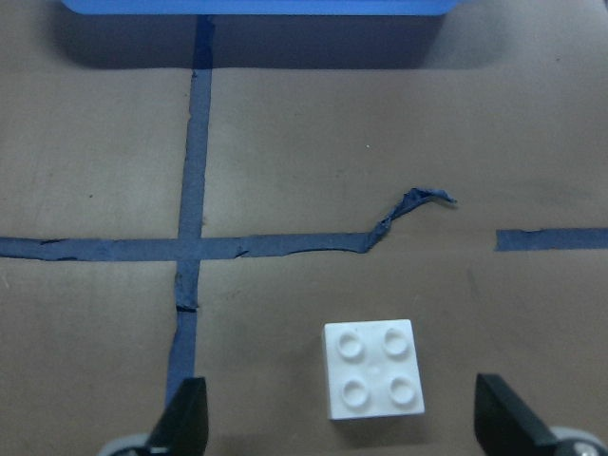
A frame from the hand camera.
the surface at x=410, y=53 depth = 24.0 centimeters
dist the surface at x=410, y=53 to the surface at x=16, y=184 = 20.7 centimeters
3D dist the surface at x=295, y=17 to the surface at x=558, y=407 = 22.7 centimeters
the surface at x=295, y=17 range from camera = 24.7 centimeters
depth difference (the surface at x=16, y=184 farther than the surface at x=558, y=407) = 3.1 centimeters
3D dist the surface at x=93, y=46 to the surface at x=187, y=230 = 12.1 centimeters
